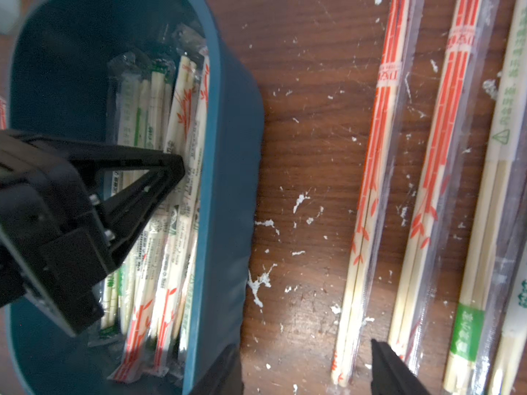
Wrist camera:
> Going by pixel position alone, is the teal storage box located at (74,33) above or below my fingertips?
Above
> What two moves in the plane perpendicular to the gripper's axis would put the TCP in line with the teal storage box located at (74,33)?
Left: 6.1 inches / up: 4.7 inches
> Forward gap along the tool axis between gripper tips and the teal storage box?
5.5 inches
